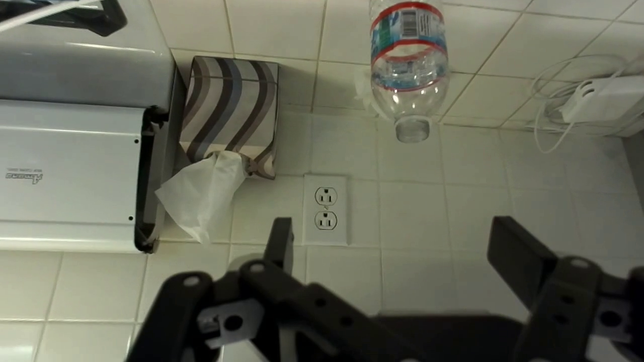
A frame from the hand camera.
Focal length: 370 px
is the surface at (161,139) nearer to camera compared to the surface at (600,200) Yes
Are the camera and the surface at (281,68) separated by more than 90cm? No
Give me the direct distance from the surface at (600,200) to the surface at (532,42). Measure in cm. approx 32.9cm
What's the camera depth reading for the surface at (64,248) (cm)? It's 43.5cm away.
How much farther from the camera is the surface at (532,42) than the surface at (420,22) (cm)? Something like 18.0cm.
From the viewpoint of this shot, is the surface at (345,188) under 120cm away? Yes
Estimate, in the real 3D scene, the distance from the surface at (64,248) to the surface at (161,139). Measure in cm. 17.2cm or so.
